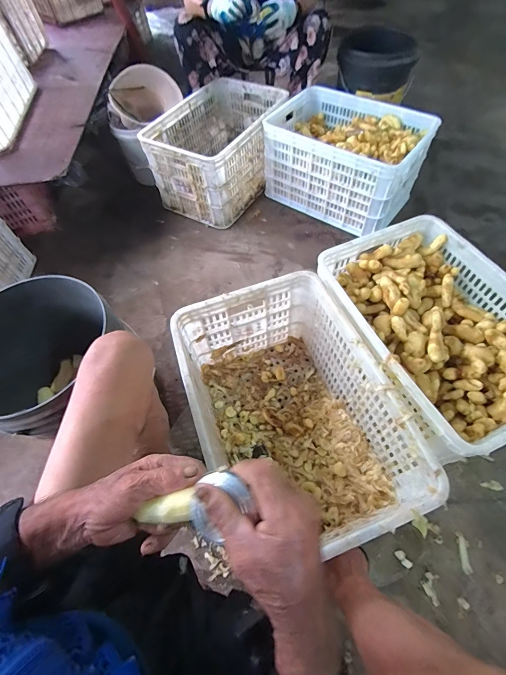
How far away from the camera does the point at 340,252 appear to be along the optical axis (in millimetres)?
790

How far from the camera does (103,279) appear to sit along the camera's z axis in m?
1.17

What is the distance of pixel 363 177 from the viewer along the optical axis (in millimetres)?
1053

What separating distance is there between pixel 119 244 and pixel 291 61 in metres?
1.01

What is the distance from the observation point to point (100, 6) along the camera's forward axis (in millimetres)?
1860

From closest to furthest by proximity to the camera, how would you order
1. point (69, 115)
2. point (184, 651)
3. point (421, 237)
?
point (184, 651) < point (421, 237) < point (69, 115)

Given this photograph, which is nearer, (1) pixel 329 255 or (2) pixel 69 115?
(1) pixel 329 255

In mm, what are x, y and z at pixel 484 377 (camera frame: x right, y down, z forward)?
(517, 89, 707)

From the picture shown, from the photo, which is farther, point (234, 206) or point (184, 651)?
point (234, 206)

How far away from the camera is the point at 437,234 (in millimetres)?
821

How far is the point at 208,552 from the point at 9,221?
1.38 m

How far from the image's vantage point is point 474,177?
138.5 cm

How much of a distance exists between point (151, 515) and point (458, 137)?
6.635ft

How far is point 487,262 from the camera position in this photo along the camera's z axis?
75.3cm

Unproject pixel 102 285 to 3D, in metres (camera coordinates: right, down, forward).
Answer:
(-0.549, -0.189, 1.153)

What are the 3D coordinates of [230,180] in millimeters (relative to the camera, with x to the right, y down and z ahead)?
(-83, -581, 1171)

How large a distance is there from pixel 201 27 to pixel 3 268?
45.10 inches

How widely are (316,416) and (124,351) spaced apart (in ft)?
1.80

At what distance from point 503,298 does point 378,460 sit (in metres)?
0.48

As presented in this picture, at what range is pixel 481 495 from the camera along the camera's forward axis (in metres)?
0.75

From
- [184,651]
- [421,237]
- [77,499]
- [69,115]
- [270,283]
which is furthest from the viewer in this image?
[69,115]

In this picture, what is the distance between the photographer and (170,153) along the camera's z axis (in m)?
1.14
